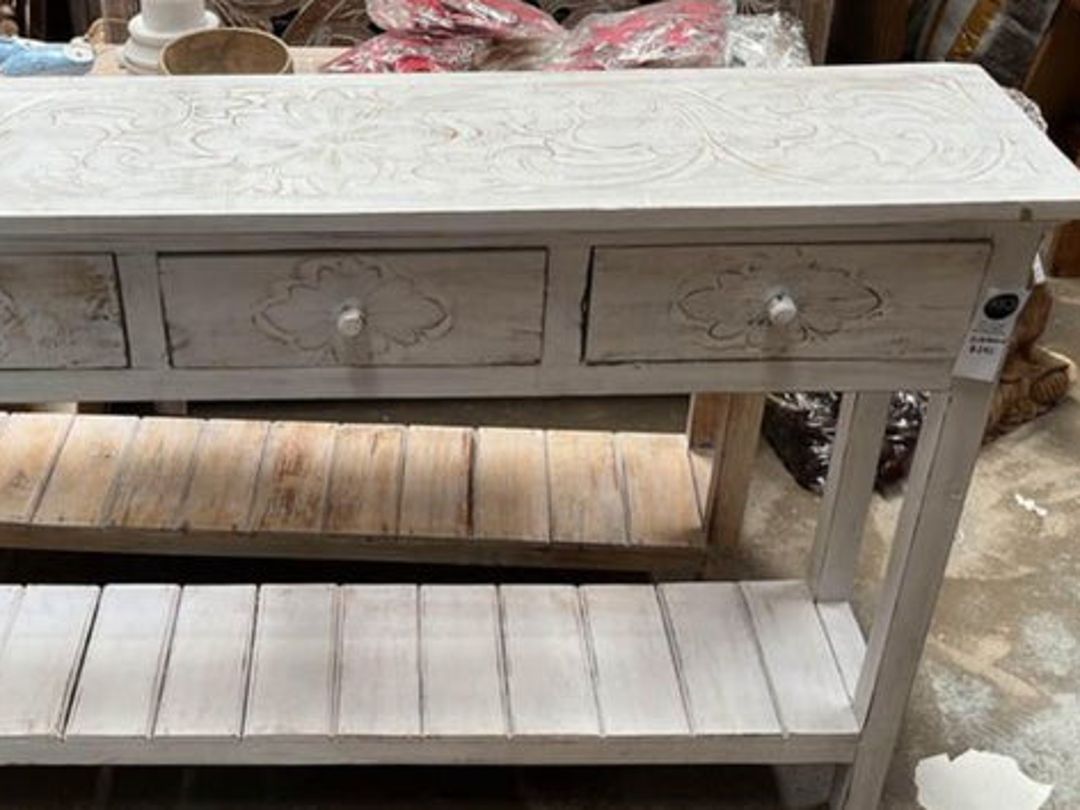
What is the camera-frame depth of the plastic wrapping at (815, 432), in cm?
221.9
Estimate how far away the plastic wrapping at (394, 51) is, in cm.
201.2
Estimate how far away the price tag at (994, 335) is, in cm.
118.0
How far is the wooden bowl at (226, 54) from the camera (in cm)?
191.3
